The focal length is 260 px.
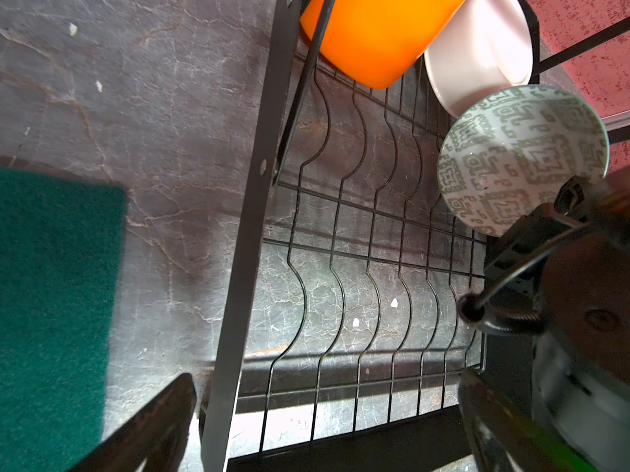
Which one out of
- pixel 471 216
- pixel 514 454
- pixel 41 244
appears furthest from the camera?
pixel 471 216

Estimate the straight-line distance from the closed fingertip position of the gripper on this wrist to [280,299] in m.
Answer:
0.11

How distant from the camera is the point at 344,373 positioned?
0.738ft

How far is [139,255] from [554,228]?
0.794ft

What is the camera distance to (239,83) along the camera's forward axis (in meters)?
0.19

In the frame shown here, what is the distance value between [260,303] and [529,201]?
0.26 m

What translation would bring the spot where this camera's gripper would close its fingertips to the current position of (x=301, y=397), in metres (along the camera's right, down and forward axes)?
(-0.013, 0.066, 0.112)

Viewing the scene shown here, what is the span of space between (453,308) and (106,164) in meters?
0.33

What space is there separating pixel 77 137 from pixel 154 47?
7.0 centimetres

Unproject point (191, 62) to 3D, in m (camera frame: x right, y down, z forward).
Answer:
(-0.081, -0.108, 0.180)

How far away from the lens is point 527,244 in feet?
0.53

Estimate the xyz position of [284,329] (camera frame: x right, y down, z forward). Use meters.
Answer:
(-0.023, 0.066, 0.202)

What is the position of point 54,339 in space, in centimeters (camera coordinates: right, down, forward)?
(-12.9, 4.8, 13.9)

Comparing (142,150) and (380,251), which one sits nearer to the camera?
(142,150)

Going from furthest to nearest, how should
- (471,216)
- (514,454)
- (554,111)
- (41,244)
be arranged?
(471,216) → (554,111) → (41,244) → (514,454)

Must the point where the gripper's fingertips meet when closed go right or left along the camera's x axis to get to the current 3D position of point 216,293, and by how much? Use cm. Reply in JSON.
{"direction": "left", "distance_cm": 6.9}

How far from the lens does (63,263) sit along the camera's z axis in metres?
0.14

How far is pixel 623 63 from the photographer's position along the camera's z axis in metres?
0.48

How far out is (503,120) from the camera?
0.23 m

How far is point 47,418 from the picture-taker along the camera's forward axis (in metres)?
0.14

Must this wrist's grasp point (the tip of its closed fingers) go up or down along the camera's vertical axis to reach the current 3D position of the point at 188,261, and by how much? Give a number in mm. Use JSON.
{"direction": "up", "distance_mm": 35}

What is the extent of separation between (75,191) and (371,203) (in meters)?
0.20

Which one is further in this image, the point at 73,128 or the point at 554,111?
the point at 554,111

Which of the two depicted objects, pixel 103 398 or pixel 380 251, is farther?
pixel 380 251

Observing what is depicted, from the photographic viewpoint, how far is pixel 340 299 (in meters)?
0.23

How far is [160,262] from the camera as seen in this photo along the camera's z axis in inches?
6.59

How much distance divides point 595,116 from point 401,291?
192 mm
